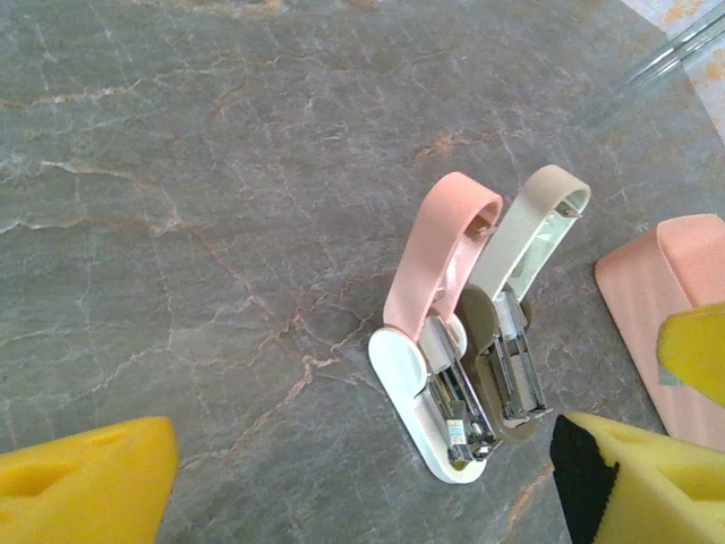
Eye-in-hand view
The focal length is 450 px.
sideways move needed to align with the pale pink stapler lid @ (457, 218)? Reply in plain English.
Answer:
Maybe 2.6 centimetres right.
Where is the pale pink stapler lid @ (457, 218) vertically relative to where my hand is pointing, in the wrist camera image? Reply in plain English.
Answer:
It's 3.2 centimetres up.
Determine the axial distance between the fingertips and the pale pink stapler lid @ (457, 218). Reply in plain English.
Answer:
5.0 centimetres more.
